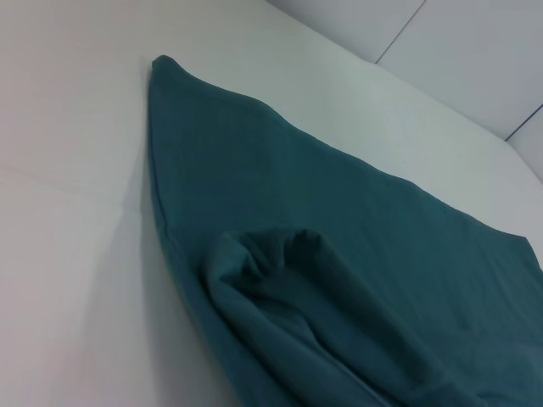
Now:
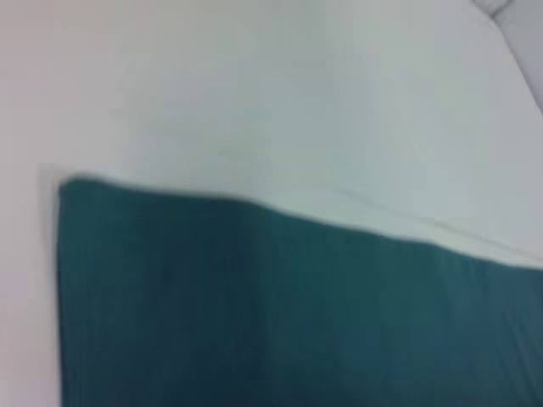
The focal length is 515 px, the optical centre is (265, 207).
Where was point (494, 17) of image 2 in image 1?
[507, 140]
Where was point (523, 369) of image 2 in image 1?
out of view
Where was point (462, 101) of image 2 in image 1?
[492, 211]
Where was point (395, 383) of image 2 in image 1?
out of view
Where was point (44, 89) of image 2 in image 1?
[89, 194]
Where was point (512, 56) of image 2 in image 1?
[533, 172]
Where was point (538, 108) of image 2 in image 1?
out of view
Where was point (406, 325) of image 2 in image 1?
out of view
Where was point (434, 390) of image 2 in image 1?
out of view
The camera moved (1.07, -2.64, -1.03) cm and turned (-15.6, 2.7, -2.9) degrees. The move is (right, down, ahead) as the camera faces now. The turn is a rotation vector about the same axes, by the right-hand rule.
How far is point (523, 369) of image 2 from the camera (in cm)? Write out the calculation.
Match in image 1: out of view, so can't triangulate
Depth by eye ≈ 45.7 cm
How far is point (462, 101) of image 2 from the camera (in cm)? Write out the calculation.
Match in image 1: (492, 211)
Lens distortion: small
With the camera's turn undone = (492, 211) rotated by (15.6, -2.7, 2.9) degrees = (473, 80)
Shift in y = 80 - 101 = -21 px
Pixels from centre = 80 - 207 = -127 px
Depth = (focal length × move down - pixels from centre × move ahead) / shift = (515 × (-2.64) - (-127) × (-1.03)) / (-21) = (-1359.6 - 130.81) / (-21) = -1490.41 / (-21) = 71.0 cm
